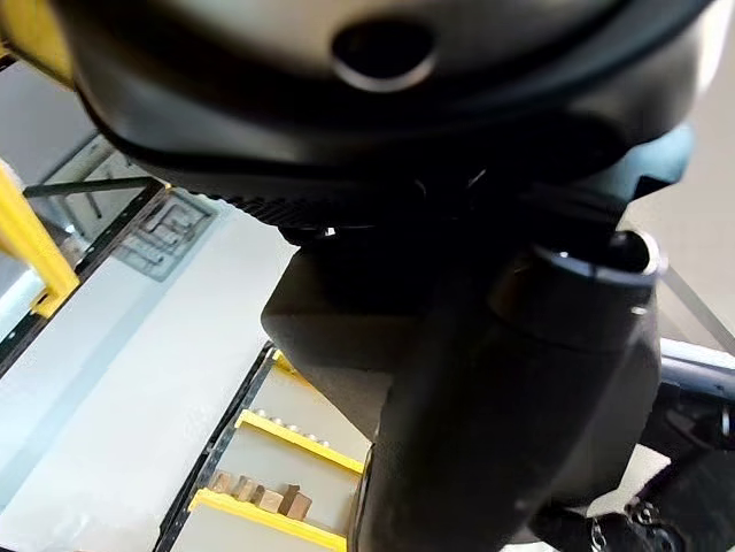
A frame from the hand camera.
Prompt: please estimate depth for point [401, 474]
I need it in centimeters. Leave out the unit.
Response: 7.6

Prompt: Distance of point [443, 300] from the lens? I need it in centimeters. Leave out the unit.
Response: 6.7

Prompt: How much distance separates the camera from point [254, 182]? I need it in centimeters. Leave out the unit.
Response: 6.0

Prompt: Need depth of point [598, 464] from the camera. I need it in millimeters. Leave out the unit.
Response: 119

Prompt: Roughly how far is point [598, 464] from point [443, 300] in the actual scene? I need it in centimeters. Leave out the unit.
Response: 9.9

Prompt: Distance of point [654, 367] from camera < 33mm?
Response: Nope

